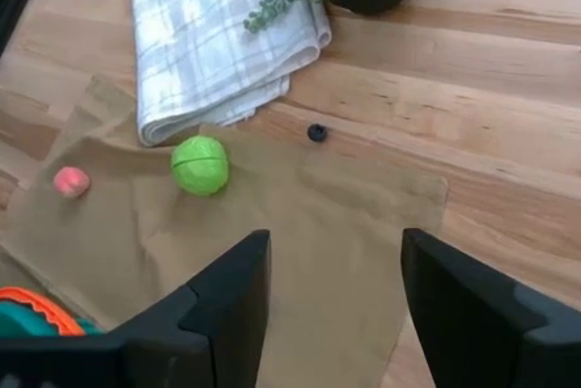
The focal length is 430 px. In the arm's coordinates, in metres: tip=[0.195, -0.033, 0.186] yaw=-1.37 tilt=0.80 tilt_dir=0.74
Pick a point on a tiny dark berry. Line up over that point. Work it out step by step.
Tiny dark berry: pixel (318, 133)
Going straight down, the gripper lands at: (459, 281)
Offset right in the image ≈ -0.098 m
Offset up in the image ≈ 0.121 m
Image right, in the arm's axes = (cos(yaw), sin(yaw)) = (cos(-1.37), sin(-1.37)) = (0.199, -0.980)
Image up, in the arm's axes = (-sin(yaw), cos(yaw)) = (0.980, 0.199)
Move = offset right * image right + offset up * image up = -0.098 * (0.199, -0.980) + 0.121 * (0.980, 0.199) = (0.099, 0.120) m
Target = tip + move = (0.195, -0.033) + (0.099, 0.120) = (0.294, 0.087) m
Distance to move = sqrt(0.099^2 + 0.120^2) = 0.156 m
Lined up already (within 0.02 m)? 0.156 >= 0.02, so no
